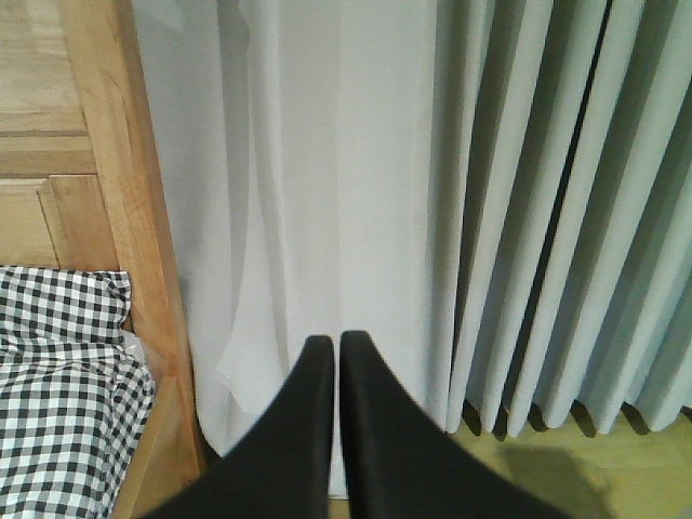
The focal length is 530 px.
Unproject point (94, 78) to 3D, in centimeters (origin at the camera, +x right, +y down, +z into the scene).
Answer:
(-29.1, -19.1, 64.7)

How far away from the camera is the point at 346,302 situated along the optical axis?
909mm

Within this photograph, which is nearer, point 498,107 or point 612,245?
point 498,107

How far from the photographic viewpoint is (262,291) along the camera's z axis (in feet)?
2.917

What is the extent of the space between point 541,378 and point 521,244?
40.1 centimetres

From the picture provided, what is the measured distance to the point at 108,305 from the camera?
0.766m

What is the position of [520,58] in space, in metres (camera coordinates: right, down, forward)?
(0.282, -0.274, 0.825)

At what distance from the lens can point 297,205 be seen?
2.628 ft

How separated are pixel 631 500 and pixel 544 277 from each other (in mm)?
533

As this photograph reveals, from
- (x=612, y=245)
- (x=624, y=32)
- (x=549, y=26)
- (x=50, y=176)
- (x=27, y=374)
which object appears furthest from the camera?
(x=612, y=245)

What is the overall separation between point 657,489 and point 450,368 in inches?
20.49

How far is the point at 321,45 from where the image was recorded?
0.743 m

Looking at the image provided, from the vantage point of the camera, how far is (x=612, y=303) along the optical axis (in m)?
1.147

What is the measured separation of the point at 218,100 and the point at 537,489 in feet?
3.364

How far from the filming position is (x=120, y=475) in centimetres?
66.5

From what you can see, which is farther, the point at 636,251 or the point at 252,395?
the point at 636,251

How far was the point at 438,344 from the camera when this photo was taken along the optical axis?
1.102 meters

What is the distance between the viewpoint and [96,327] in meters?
0.758

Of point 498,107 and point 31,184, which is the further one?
point 498,107

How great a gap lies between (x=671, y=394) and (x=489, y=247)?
602 mm

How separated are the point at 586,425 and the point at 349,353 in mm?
1404

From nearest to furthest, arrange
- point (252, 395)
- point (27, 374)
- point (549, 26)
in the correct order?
point (27, 374) < point (549, 26) < point (252, 395)

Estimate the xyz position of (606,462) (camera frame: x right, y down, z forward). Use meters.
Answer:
(0.607, 0.507, 1.216)
